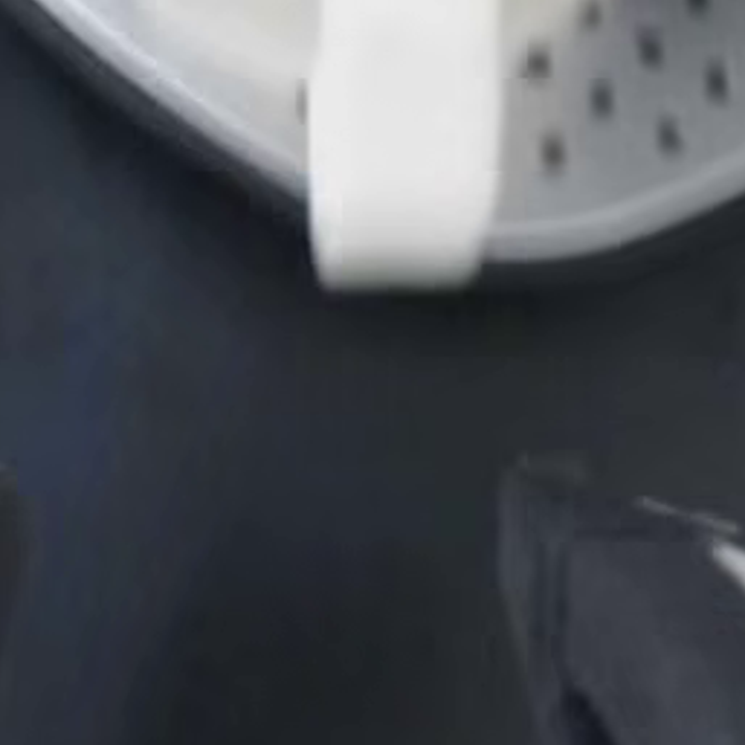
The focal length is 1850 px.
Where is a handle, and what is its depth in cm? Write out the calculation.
Pixel: (407, 97)
Endpoints: (311, 115), (502, 115)
Size in the image = 502 - 311 = 191 px
Actual size ~ 1.7 cm
Distance from the camera = focal length * actual size / size in the image = 1850 * 1.7 / 191 = 16.5 cm
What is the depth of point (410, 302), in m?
0.259
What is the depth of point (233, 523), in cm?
26.0
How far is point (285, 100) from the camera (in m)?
0.225
